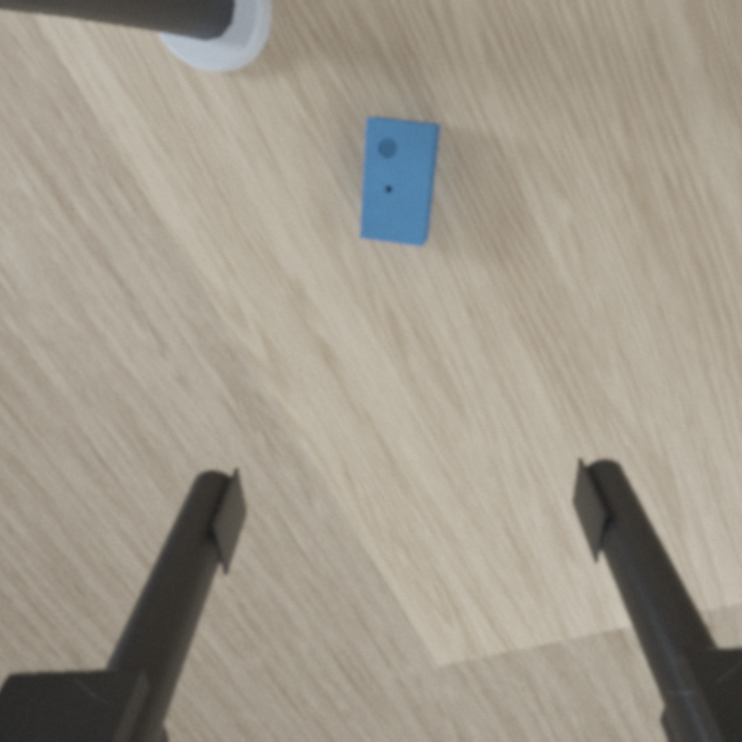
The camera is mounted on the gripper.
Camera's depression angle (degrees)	62
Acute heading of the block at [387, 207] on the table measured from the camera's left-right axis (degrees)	86
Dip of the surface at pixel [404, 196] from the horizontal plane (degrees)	0
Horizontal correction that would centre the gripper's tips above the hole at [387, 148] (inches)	3.7
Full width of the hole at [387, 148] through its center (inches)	0.6
